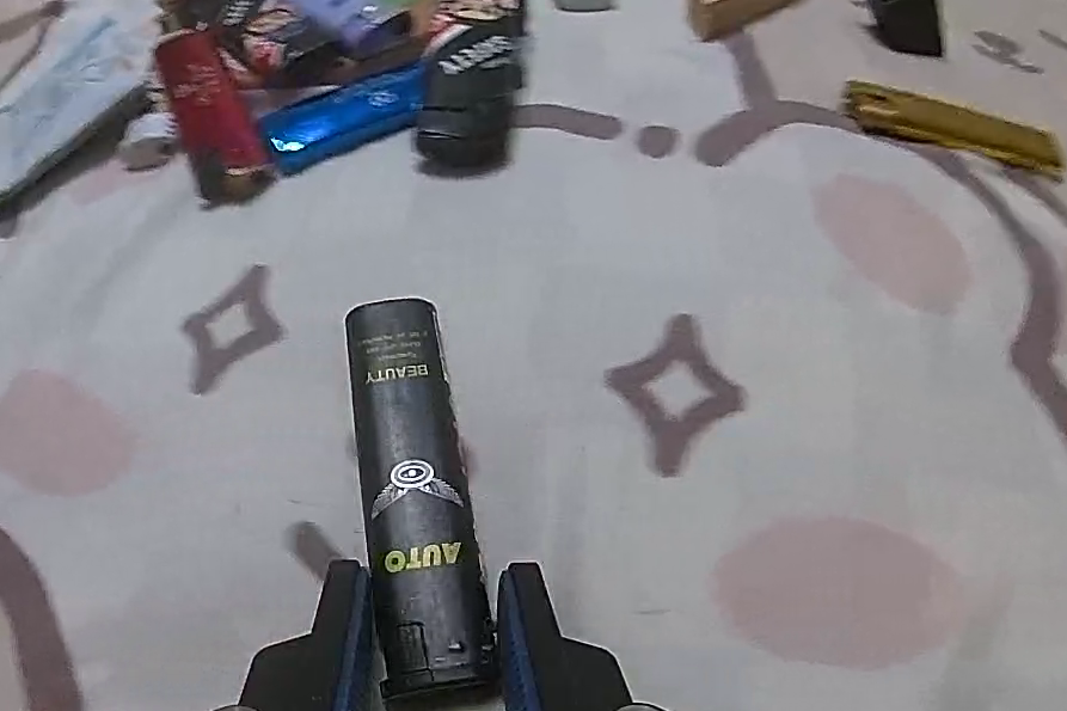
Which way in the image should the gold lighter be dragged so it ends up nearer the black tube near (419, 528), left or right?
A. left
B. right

A. left

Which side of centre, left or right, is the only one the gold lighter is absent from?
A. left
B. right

A. left

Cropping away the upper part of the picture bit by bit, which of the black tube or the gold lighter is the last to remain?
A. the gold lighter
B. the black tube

B. the black tube

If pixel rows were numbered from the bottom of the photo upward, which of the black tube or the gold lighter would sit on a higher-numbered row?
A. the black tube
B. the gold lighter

B. the gold lighter

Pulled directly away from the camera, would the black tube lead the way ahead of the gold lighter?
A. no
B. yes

A. no

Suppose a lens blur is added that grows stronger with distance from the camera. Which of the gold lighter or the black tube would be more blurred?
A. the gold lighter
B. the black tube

A. the gold lighter

